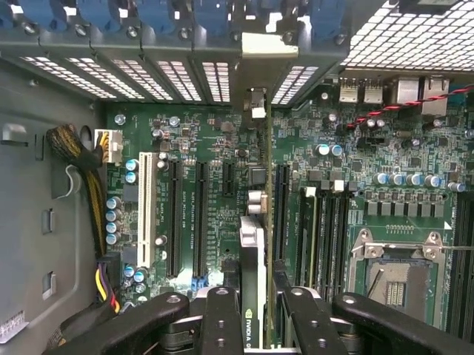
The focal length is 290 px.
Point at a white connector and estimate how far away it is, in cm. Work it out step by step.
Position in the image: (149, 159)
Opposite edges: (146, 267), (148, 152)
Span in the image = sqrt((148 - 146)^2 + (267 - 152)^2) = 115 px
Real span: about 8.5 cm
Depth = focal length * real span / span in the image = 290 * 8.5 / 115 = 21.4 cm
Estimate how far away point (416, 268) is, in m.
0.228
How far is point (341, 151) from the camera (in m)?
0.224
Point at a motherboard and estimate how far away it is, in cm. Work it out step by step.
Position in the image: (364, 195)
Opposite edges: (111, 209), (456, 213)
Span in the image = sqrt((456 - 111)^2 + (213 - 209)^2) = 345 px
Real span: about 27.1 cm
Depth = focal length * real span / span in the image = 290 * 27.1 / 345 = 22.8 cm
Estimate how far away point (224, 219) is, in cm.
22.8
